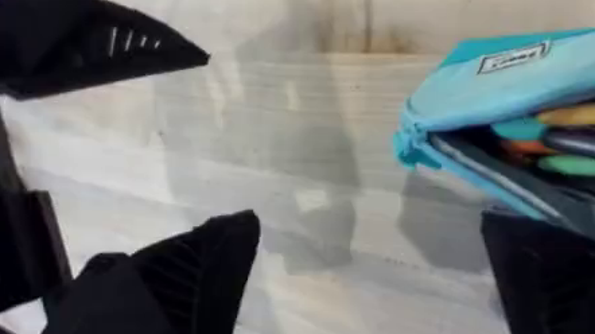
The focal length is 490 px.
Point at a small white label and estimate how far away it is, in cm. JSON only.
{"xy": [493, 63], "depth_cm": 24.5}
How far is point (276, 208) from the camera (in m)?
0.389
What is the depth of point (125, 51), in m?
0.247
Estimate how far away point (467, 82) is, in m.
0.242
